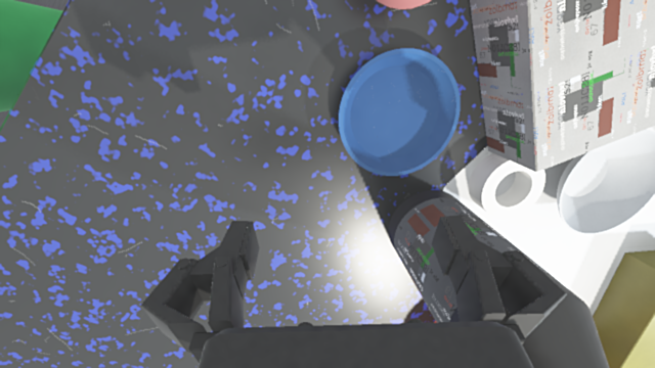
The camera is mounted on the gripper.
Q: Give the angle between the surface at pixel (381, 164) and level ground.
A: 54 deg
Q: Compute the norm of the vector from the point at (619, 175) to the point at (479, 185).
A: 0.136m
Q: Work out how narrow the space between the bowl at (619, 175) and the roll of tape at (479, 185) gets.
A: 0.011m
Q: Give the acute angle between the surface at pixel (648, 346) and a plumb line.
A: 90 deg
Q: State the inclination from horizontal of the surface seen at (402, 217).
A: 90 deg
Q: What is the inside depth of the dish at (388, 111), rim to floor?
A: 0.011m
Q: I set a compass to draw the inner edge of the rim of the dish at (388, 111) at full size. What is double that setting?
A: 0.081m
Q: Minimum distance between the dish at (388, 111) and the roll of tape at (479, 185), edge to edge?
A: 0.043m
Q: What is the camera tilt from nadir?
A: 25 deg
